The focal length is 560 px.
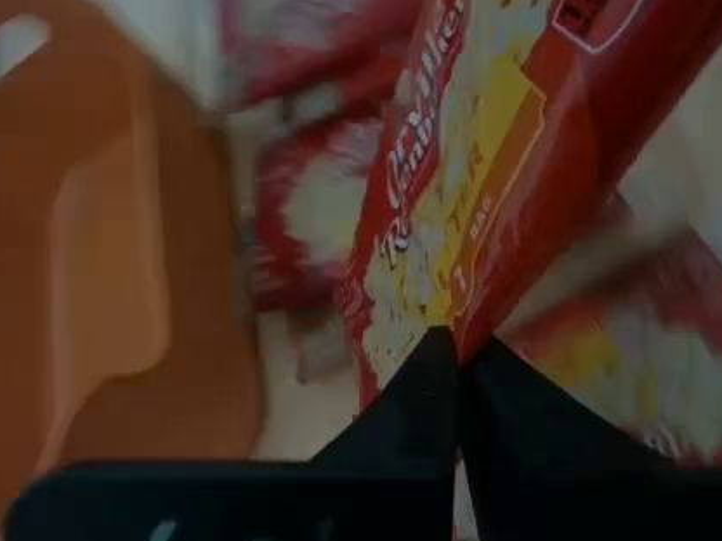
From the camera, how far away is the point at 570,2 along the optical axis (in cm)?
7.4

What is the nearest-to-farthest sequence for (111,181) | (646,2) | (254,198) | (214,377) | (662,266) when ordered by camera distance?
(646,2), (662,266), (214,377), (254,198), (111,181)

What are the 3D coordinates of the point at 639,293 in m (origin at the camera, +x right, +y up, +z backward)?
(0.113, -0.010, -0.219)

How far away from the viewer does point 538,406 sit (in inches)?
2.79

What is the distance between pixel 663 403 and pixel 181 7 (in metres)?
0.41

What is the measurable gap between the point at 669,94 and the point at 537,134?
0.75 inches

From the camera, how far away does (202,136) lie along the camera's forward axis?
12.54 inches

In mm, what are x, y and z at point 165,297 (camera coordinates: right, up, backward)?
(-80, -11, -239)

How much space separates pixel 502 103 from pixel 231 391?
219 mm

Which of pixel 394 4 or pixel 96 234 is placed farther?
pixel 96 234

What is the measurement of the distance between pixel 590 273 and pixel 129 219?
28.1 centimetres

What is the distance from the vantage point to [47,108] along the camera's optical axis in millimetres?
357

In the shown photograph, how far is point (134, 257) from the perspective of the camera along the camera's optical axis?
14.07 inches

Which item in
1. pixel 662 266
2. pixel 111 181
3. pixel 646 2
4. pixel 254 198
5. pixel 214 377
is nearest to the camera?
pixel 646 2

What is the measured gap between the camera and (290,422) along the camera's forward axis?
0.918 ft

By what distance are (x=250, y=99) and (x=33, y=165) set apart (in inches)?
6.03

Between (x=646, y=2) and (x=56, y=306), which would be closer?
(x=646, y=2)

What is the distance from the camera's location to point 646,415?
0.672ft

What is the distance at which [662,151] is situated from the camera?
23.1cm

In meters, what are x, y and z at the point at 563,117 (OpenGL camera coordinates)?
(0.027, 0.020, -0.072)

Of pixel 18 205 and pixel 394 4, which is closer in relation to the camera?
pixel 394 4

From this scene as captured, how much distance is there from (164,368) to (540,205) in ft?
0.63

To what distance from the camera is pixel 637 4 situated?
6.1cm
